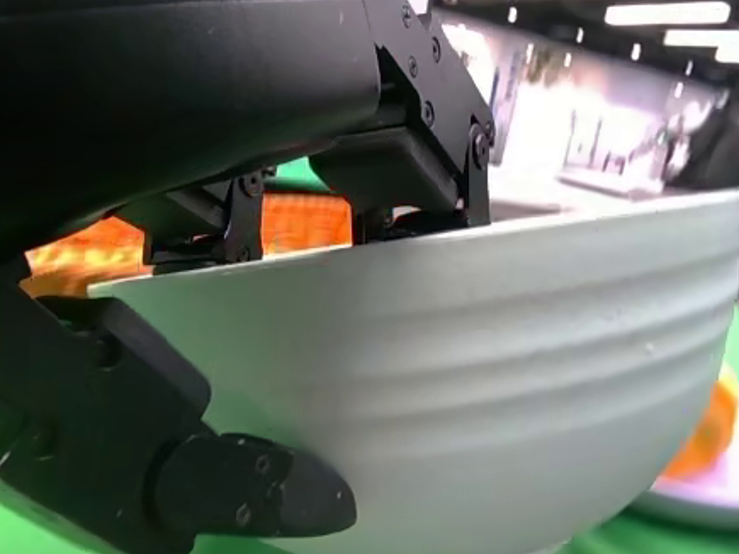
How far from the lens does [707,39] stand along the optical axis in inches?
196.90

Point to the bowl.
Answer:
(520, 352)

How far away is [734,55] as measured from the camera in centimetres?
498.0

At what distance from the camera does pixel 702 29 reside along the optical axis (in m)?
4.992

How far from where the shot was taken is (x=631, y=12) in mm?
5067

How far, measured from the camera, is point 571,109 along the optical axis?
5362mm

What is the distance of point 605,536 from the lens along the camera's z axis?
0.932ft

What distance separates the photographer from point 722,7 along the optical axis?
194.09 inches
